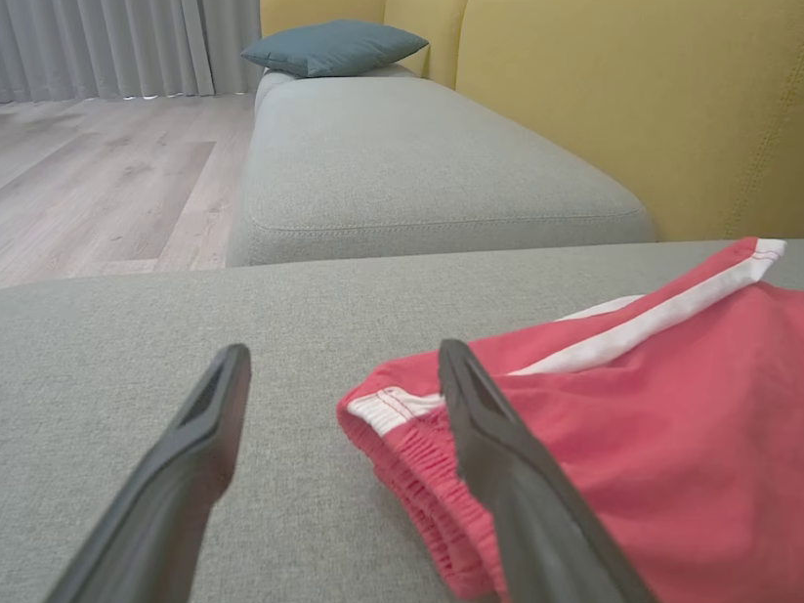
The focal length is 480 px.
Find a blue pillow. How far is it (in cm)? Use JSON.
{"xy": [332, 45], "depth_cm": 151.5}
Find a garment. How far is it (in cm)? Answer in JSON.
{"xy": [712, 451], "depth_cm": 14.7}
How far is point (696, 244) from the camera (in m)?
0.437
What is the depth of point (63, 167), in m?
1.934
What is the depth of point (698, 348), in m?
0.232
